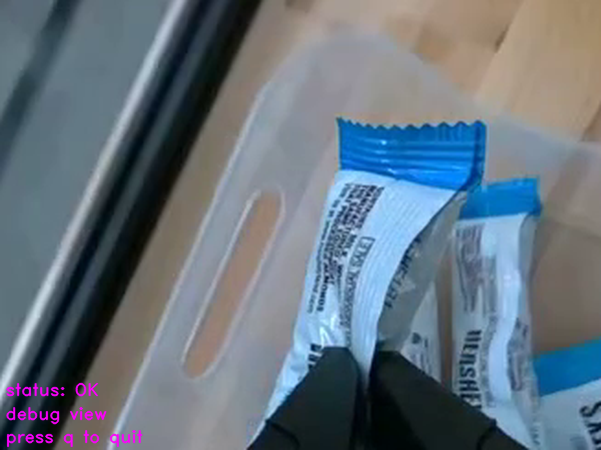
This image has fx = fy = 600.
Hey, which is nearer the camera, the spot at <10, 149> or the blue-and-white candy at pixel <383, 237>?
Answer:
The blue-and-white candy at pixel <383, 237> is the nearer one.
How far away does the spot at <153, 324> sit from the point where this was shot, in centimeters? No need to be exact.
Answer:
Around 24 centimeters.
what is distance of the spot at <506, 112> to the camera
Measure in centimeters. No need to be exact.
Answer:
Roughly 20 centimeters.
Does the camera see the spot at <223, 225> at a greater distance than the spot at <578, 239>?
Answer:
Yes
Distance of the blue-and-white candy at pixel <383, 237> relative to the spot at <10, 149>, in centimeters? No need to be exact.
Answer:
Just about 153 centimeters.
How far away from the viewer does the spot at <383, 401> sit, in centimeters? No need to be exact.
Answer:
The camera is 8 centimeters from the spot at <383, 401>.
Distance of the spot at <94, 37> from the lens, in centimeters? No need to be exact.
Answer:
Estimated at 140 centimeters.
